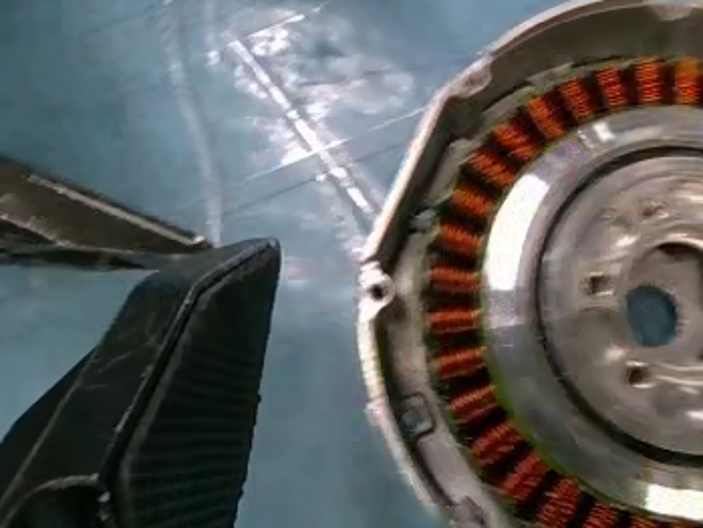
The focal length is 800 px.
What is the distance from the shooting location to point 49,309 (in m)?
0.146

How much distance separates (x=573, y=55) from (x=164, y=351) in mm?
86

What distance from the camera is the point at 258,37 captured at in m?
0.156

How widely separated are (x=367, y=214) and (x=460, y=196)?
0.026m

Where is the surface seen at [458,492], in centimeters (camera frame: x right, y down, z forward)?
(1.5, 3.2, 11.5)

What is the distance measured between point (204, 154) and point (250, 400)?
70 millimetres

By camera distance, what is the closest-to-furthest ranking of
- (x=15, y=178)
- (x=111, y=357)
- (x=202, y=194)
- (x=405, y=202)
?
(x=111, y=357)
(x=15, y=178)
(x=405, y=202)
(x=202, y=194)

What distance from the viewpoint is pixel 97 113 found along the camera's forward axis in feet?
0.507

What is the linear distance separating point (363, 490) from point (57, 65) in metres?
0.098

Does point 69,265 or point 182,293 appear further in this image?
point 69,265

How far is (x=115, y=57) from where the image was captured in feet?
0.515

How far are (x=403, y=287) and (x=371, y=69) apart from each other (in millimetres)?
48

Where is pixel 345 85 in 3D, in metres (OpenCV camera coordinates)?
(-0.001, -0.034, 0.151)

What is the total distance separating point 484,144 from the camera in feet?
0.414

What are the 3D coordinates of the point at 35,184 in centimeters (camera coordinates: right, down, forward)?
(-4.0, -1.0, 10.5)

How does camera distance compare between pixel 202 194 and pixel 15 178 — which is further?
pixel 202 194

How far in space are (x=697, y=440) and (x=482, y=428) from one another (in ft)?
0.098

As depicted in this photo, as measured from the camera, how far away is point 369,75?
0.495 ft

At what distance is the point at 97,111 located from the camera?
155mm

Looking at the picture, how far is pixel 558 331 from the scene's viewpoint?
0.372ft

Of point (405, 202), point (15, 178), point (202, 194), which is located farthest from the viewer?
point (202, 194)

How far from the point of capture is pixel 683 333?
0.367 feet

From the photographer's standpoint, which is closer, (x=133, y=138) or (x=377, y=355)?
(x=377, y=355)
